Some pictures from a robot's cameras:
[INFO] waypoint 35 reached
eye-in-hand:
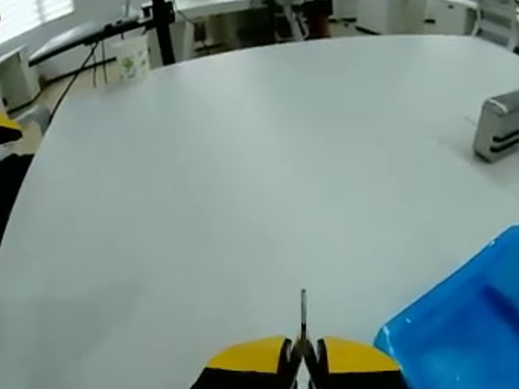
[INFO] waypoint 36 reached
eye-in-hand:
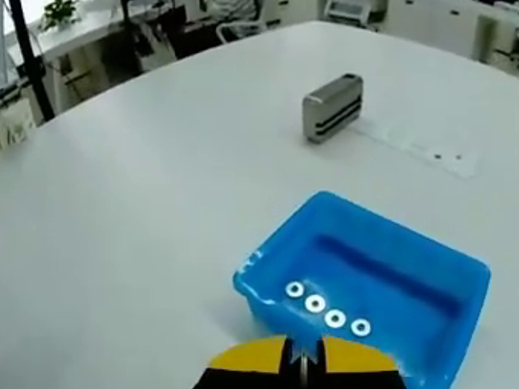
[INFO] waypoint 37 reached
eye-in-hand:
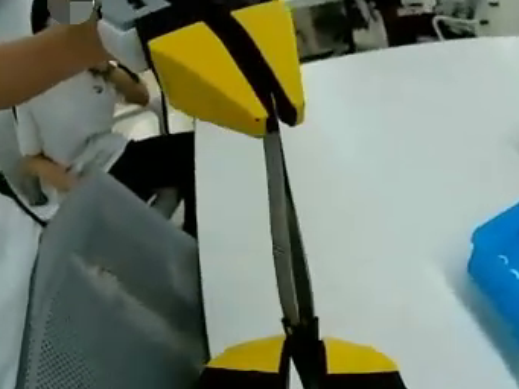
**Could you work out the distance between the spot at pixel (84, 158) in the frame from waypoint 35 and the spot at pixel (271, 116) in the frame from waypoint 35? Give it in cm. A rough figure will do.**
roughly 23 centimetres

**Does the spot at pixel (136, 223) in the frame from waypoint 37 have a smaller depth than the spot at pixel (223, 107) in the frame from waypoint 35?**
yep

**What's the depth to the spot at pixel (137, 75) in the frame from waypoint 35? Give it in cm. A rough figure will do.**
roughly 53 centimetres

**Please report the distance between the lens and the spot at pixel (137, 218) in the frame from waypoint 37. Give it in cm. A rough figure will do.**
roughly 34 centimetres

